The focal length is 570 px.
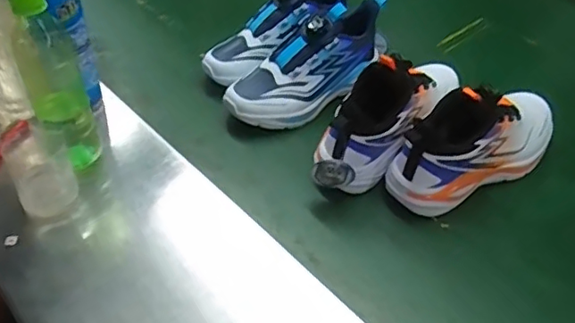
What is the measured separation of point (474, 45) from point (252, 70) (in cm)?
38.1

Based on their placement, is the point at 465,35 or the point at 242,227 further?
the point at 465,35

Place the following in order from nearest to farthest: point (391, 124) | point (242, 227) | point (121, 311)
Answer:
point (121, 311), point (242, 227), point (391, 124)

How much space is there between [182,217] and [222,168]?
5.07 inches

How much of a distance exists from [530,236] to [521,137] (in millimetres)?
123

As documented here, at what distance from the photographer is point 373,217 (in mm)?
656

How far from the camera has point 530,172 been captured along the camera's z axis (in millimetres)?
697

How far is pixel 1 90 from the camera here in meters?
0.69

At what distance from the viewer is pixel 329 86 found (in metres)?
0.77

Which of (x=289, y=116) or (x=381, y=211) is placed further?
(x=289, y=116)

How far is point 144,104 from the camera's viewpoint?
808 millimetres

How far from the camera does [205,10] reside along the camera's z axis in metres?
1.21

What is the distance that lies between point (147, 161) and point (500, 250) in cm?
41.5

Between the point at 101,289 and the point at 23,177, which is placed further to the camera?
the point at 23,177

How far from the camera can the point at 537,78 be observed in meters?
0.84

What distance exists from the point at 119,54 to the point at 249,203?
1.218 ft

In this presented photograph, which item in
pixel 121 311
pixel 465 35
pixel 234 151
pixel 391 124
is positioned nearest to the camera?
pixel 121 311

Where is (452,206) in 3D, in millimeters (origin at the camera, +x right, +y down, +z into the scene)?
(188, 51, 648)

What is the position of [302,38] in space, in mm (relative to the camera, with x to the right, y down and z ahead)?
(19, -160, 740)

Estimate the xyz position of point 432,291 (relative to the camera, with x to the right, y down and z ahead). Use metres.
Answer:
(0.150, 0.134, 0.587)

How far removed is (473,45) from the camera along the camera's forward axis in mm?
911

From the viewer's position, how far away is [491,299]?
57.9 cm

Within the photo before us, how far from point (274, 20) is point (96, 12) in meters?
0.32
